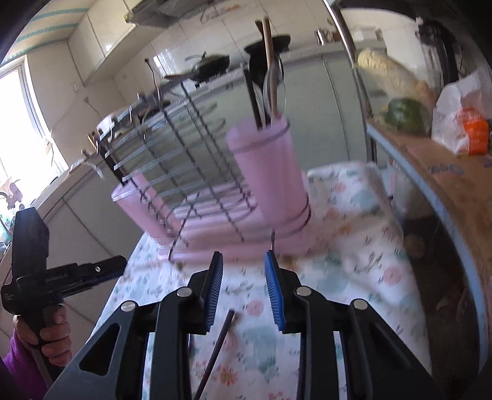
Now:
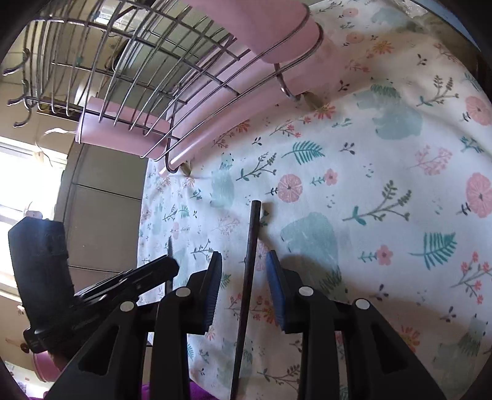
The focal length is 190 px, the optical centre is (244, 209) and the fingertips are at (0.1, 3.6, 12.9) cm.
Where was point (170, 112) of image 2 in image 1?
[182, 212]
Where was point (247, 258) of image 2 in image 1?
[217, 340]
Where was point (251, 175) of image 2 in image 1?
[232, 293]
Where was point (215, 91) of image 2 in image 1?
[224, 223]
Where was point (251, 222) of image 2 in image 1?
[225, 321]
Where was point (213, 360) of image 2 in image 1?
out of view
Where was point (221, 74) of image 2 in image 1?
[231, 211]
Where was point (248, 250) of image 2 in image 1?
[219, 337]
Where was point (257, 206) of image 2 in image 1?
[232, 313]
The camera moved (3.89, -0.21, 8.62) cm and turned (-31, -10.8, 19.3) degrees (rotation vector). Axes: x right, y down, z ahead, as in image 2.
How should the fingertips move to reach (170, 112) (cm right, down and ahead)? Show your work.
Same point in image 1: (182, 212)
Lens distortion: too large to triangulate
Estimated depth ≈ 25.3 cm
Right of the camera ≈ -11.6 cm
Down from the camera ≈ -15.2 cm
From the fingertips = (right, down, depth) − fingertips = (-11.6, -15.2, 25.3) − (0.1, 3.6, 12.9) = (-11.7, -18.8, 12.4) cm
Is that point where the fingertips would close? no
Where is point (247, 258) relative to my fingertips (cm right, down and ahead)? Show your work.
Same point in image 1: (217, 340)
Lens distortion: too large to triangulate
Estimated depth ≈ 14.0 cm
Right of the camera = (x − centre x) × depth ÷ focal length = (247 − 244) × 14.0 ÷ 190 = 0.2 cm
Down from the camera = (y − centre y) × depth ÷ focal length = (258 − 209) × 14.0 ÷ 190 = 3.6 cm
From the fingertips = (right, down, depth) − fingertips = (0.2, 3.6, 14.0) − (0.1, 3.6, 12.9) = (0.1, 0.0, 1.1) cm
Is that point where the fingertips would close? maybe
